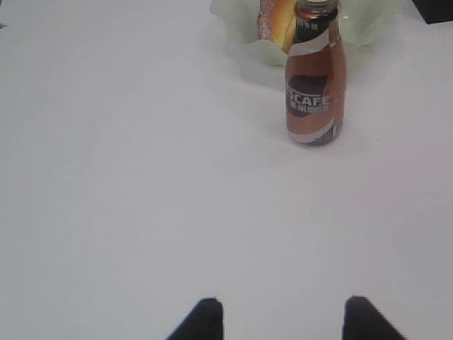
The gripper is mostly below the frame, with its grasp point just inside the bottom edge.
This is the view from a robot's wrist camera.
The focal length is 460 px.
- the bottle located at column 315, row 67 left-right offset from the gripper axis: 1.3 in to the right
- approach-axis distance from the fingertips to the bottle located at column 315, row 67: 12.4 in
